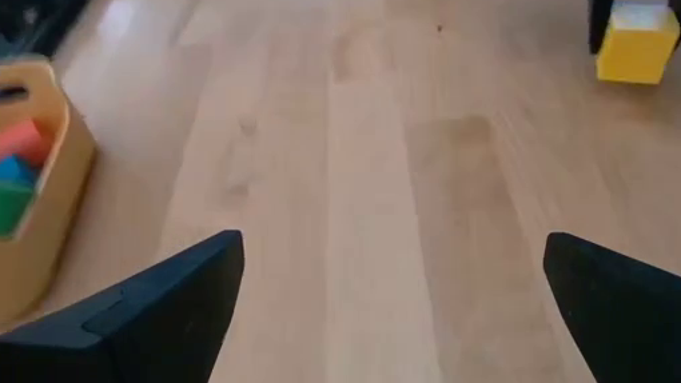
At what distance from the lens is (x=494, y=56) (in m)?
0.278

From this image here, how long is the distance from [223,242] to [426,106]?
193 mm

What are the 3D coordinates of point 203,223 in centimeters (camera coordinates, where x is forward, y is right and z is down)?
(24.3, -7.6, 1.8)

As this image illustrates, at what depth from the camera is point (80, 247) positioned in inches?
9.83

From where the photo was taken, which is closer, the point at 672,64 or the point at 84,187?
the point at 672,64

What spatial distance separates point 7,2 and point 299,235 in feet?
1.306

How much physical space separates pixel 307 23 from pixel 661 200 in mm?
270

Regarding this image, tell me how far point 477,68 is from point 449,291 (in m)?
0.155

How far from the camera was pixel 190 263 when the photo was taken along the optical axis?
0.087 metres

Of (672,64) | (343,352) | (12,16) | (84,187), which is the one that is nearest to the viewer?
(343,352)

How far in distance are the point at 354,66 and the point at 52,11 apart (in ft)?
1.009

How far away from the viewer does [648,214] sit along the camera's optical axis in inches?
7.63

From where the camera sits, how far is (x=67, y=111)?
263 millimetres

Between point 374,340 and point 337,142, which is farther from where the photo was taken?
point 337,142

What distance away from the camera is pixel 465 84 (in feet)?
0.878

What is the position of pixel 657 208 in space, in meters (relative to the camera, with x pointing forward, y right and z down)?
(0.194, 0.148, 0.008)

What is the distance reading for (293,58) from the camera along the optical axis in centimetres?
32.0

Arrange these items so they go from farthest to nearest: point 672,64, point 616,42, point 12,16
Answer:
1. point 12,16
2. point 672,64
3. point 616,42

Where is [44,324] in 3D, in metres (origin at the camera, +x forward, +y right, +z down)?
(0.064, -0.043, 0.019)

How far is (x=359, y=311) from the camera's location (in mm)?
195

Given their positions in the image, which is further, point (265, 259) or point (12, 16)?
point (12, 16)

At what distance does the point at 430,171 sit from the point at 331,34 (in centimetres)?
15.7

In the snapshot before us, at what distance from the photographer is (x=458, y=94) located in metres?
0.264
